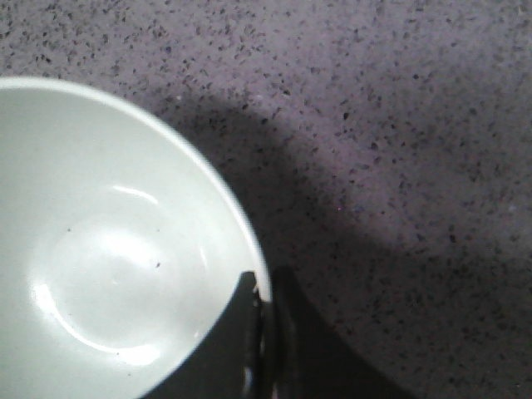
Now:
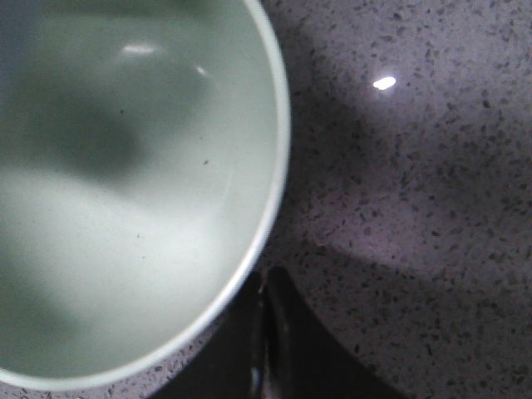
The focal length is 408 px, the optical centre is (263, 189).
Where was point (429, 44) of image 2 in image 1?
[402, 177]
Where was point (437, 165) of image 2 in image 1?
[406, 292]
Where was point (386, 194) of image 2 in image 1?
[359, 316]
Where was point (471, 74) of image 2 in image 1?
[440, 210]
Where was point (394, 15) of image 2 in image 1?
[371, 146]
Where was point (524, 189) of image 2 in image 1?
[481, 322]
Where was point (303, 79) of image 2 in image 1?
[286, 199]
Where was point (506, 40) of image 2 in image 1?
[473, 181]
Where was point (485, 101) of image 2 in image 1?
[451, 237]
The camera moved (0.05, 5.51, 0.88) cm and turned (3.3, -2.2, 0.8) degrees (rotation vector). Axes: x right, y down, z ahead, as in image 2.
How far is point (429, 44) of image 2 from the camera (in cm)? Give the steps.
In image 1: (402, 177)
Lens distortion: small
Without the rotation = (402, 177) rotated by (-3.3, 2.2, -0.8) degrees = (420, 198)
Shift in y = 198 - 44 = 154 px
Pixels from centre = 198 - 189 = 9 px
Depth = (focal length * move down - pixels from centre * move ahead) / shift = (408 * 5.51 - 9 * 0.88) / 154 = (2248.08 - 7.92) / 154 = 2240.16 / 154 = 14.5 cm
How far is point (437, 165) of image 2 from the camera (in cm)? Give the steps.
In image 1: (406, 292)
Lens distortion: small
Without the rotation = (406, 292) rotated by (-3.3, 2.2, -0.8) degrees = (428, 317)
Shift in y = 317 - 165 = 152 px
Pixels from centre = 317 - 189 = 128 px
Depth = (focal length * move down - pixels from centre * move ahead) / shift = (408 * 5.51 - 128 * 0.88) / 152 = (2248.08 - 112.64) / 152 = 2135.44 / 152 = 14.0 cm
